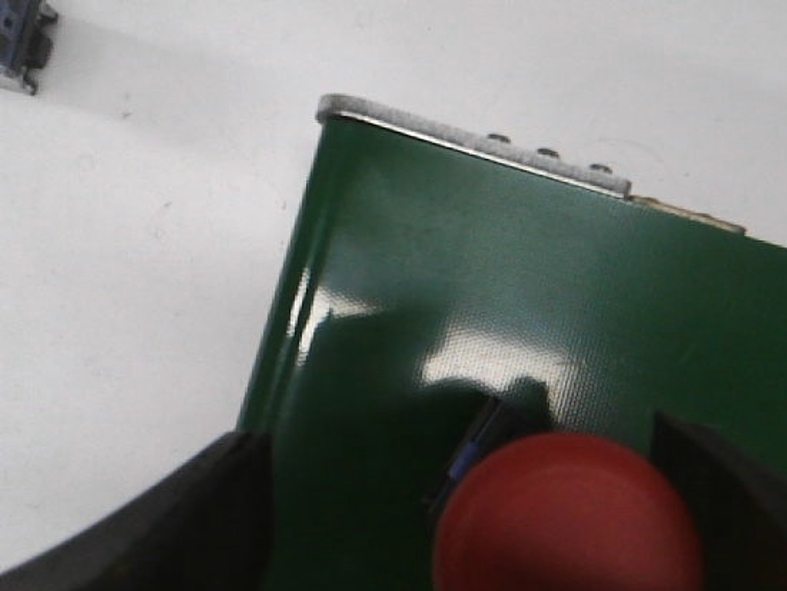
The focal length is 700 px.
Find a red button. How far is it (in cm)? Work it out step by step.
Position in the image: (567, 565)
Endpoints: (434, 560), (700, 560)
Span in the image = 700 − 434 = 266 px
Real span ≈ 3.8 cm
Distance from the camera = focal length × real span ÷ span in the image = 700 × 3.8 ÷ 266 = 10.0 cm
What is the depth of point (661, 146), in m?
0.25
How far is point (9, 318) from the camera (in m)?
0.23
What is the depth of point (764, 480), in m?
0.10
